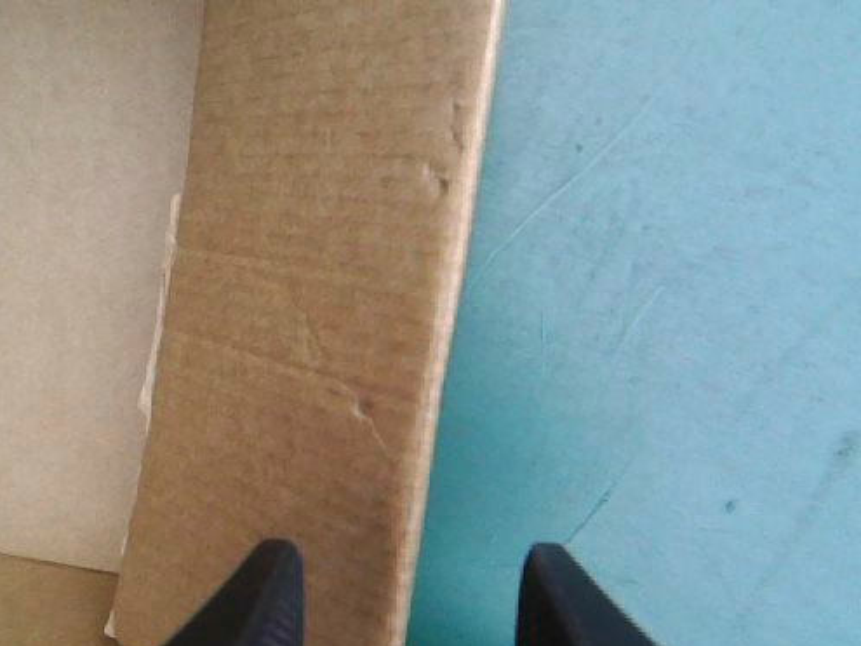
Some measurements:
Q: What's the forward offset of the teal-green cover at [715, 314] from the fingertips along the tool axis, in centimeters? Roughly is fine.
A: The teal-green cover at [715, 314]: 14 cm.
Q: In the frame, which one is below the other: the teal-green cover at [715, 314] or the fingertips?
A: The fingertips appear below the teal-green cover at [715, 314] in the frame.
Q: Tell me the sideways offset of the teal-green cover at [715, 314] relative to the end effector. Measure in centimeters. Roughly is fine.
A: 9 cm right, roughly.
